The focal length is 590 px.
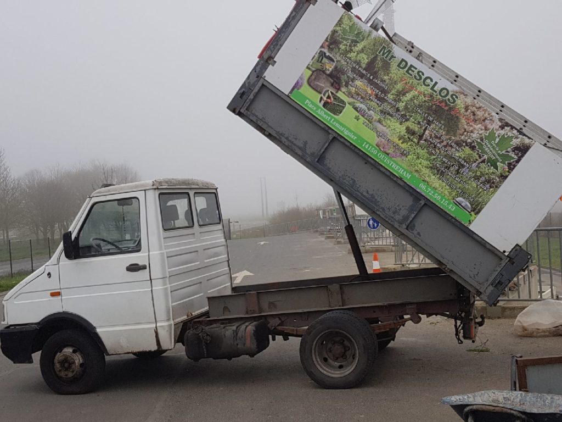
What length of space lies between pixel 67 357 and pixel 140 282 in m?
1.26

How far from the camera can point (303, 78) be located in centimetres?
611

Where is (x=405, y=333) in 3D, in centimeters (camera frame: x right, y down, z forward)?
(196, 193, 932)

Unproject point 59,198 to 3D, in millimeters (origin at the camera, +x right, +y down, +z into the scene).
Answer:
(-18972, -1105, 50781)

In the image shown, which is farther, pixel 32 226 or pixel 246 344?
pixel 32 226

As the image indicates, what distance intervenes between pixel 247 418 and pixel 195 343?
133 centimetres

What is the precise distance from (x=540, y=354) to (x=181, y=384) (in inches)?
172

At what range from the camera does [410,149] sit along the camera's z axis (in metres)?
5.94

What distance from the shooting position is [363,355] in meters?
6.16

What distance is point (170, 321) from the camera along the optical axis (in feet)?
21.3

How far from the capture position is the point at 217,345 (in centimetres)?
664

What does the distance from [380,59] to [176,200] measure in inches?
115

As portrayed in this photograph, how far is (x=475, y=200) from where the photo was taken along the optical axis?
5785 mm

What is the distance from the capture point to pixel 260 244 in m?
42.1

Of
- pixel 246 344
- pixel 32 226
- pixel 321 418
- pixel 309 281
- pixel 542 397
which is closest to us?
pixel 542 397

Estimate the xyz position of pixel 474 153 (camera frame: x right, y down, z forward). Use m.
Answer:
(1.90, -0.56, 5.82)

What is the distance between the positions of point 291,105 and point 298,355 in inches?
148

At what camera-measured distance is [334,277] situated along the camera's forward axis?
8.05m

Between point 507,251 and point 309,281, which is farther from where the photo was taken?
point 309,281

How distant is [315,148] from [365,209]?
0.82 meters

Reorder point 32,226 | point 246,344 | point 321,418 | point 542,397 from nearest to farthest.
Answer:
point 542,397, point 321,418, point 246,344, point 32,226

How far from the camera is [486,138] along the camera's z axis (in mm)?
5809

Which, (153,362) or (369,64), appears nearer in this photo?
(369,64)
